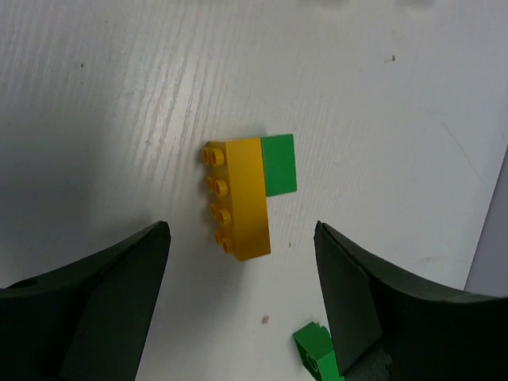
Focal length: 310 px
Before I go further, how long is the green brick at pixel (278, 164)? 3.1 centimeters
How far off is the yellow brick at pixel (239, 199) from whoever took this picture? 15.8 centimeters
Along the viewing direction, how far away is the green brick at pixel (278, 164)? 16.3 centimeters
